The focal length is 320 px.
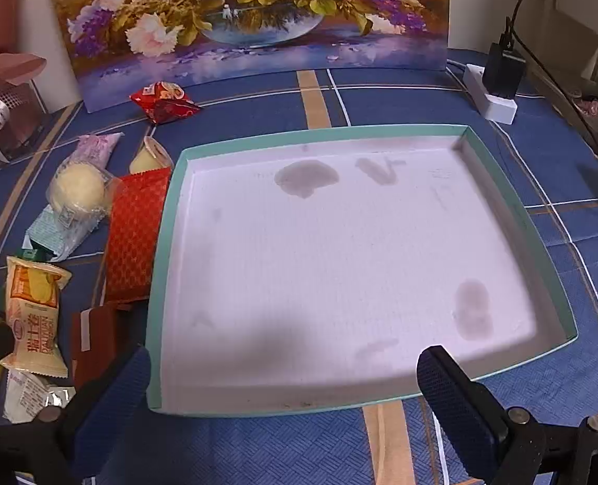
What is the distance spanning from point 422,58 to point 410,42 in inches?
1.29

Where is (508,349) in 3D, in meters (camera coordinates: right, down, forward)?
(0.155, 0.076, 0.190)

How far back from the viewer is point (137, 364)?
87 millimetres

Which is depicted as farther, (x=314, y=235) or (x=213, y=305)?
(x=314, y=235)

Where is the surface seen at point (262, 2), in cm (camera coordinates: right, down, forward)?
(-4.5, -33.3, 35.3)

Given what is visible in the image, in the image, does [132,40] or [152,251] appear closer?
[152,251]

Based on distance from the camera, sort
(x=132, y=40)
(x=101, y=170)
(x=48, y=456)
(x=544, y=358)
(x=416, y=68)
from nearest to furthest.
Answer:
(x=48, y=456) < (x=544, y=358) < (x=101, y=170) < (x=132, y=40) < (x=416, y=68)

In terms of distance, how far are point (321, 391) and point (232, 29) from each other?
1.487 ft

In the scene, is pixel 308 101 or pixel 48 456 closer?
pixel 48 456

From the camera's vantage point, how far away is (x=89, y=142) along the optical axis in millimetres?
310

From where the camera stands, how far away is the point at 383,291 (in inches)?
8.84

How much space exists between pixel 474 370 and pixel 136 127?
46.5 cm

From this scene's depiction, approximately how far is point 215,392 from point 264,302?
0.073 meters

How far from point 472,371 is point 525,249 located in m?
0.121

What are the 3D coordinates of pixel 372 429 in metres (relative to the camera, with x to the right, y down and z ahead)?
(0.047, 0.115, 0.171)

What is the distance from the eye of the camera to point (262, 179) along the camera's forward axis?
29.5 centimetres

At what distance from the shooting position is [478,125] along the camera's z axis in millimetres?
344

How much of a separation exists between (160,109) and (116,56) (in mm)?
174

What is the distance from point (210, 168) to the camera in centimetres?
30.4

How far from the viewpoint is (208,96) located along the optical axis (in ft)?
1.329

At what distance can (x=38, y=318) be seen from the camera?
19.4 centimetres

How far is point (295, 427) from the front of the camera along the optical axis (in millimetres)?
175

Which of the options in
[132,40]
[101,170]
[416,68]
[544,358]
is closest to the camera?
[544,358]
